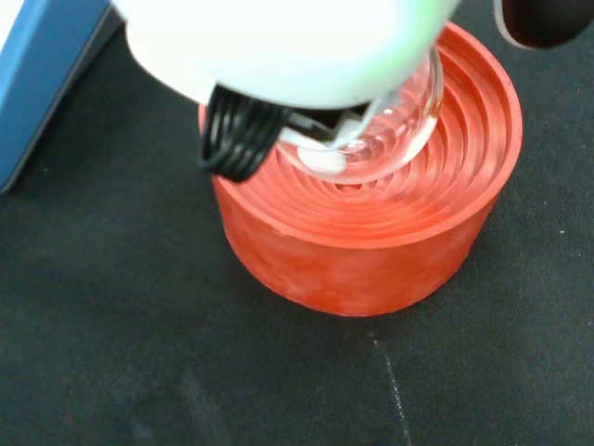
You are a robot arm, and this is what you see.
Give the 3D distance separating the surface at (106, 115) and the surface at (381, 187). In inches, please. around 4.8 in
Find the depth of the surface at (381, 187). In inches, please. around 6.5 in
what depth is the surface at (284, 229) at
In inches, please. around 5.8 in
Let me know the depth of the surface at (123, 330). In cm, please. around 18.4 cm
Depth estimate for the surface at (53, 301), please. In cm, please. around 18.9 cm
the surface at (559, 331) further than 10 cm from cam yes
